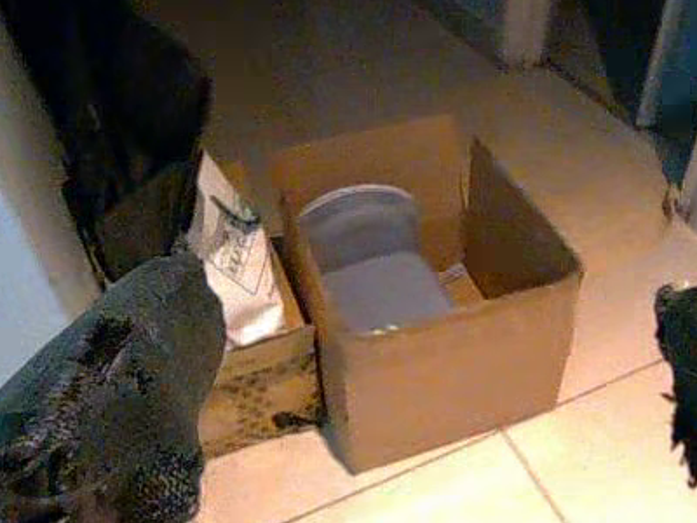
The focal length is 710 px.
more distant of the spot at <682, 194> / the spot at <500, 365> ... the spot at <682, 194>
depth at the spot at <553, 264> ... 85 cm
which farther the spot at <81, 72> or the spot at <382, 426> ... the spot at <382, 426>
the spot at <657, 89> z distance from camera ... 128 cm
measured depth of the spot at <431, 379> ... 82 cm
